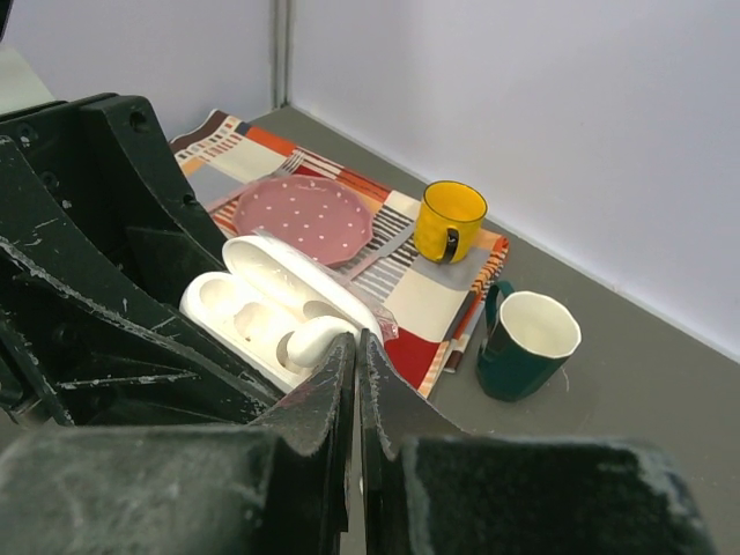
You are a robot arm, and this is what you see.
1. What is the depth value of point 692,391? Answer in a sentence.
That's 57.2 centimeters.
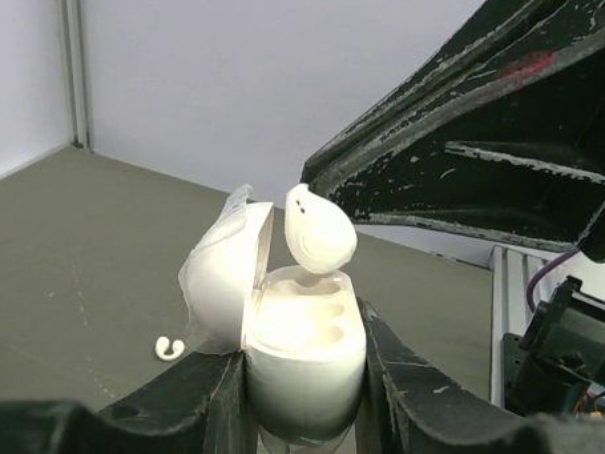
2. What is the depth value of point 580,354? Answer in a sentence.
That's 42.8 centimeters.
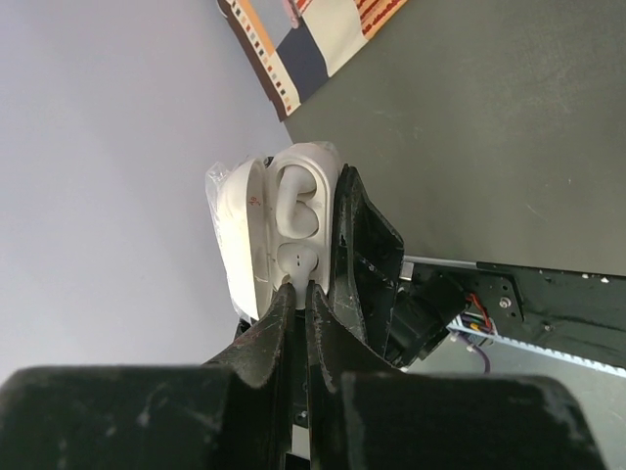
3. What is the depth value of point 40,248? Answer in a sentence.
That's 54.9 centimeters.
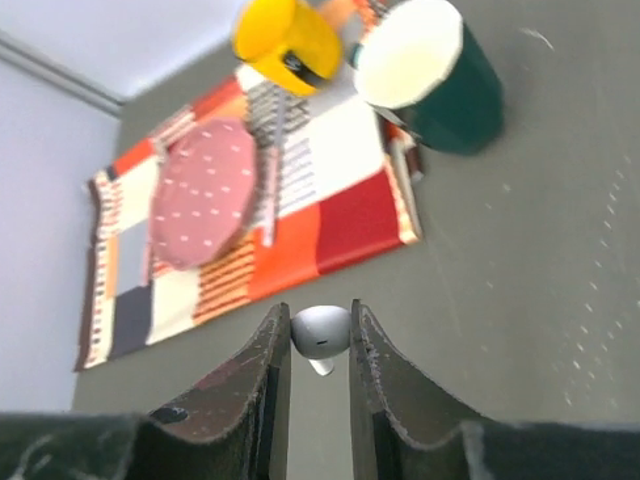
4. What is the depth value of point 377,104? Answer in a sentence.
That's 35.8 centimeters.
